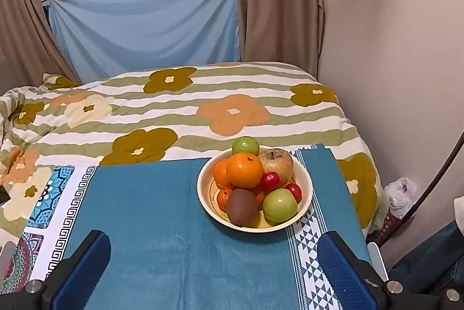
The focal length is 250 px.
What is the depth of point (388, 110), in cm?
81.1
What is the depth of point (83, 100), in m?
1.132
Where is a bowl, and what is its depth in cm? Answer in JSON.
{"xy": [206, 185], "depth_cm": 43.9}
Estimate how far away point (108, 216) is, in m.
0.422
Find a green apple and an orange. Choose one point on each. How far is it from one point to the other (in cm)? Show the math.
Green apple: pixel (279, 205), depth ≈ 35.8 cm
Orange: pixel (243, 167), depth ≈ 37.3 cm
Gap in the image plane ≈ 7.8 cm
Depth gap = 37.3 - 35.8 = 1.5 cm
Straight-line distance = √(gap in the image plane² + depth gap²) = √(7.8² + 1.5²) = 7.9 cm
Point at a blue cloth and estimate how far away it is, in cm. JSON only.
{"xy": [176, 20], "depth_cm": 139.7}
